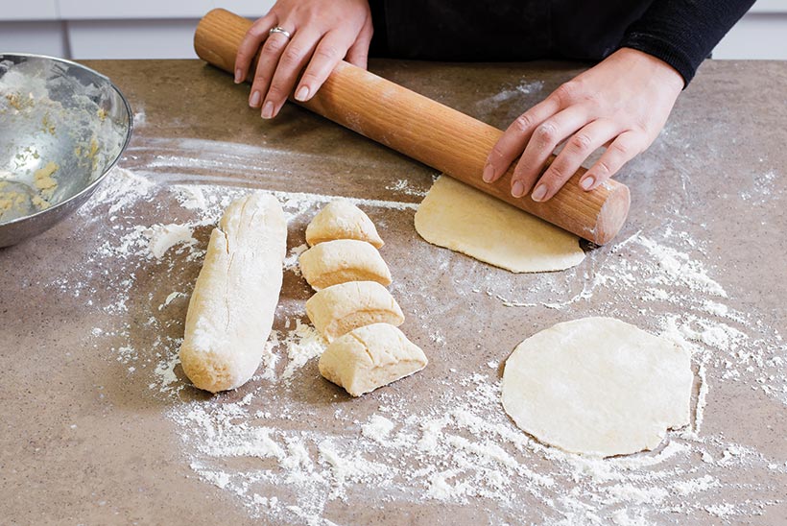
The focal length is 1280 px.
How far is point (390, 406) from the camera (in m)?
0.840
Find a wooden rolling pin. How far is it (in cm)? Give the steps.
Pixel: (428, 135)
Edges: (198, 28), (620, 224)
Size in the image = √((620 - 198)² + (224 - 28)²) = 465 px
True size ≈ 36.9 cm
Depth = focal length × true size / size in the image = 1280 × 36.9 / 465 = 101.6 cm
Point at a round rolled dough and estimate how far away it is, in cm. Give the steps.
Pixel: (597, 387)
Edges: (503, 383), (691, 389)
Size in the image = √((691 - 503)² + (389 - 383)²) = 188 px
True size ≈ 12.6 cm
Depth = focal length × true size / size in the image = 1280 × 12.6 / 188 = 85.8 cm
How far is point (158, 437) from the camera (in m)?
0.815
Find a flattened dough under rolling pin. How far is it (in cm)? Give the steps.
Pixel: (492, 229)
Edges: (421, 204), (581, 260)
Size in the image = √((581 - 421)² + (260 - 204)²) = 170 px
True size ≈ 12.8 cm
Depth = focal length × true size / size in the image = 1280 × 12.8 / 170 = 96.4 cm
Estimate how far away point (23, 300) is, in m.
0.899
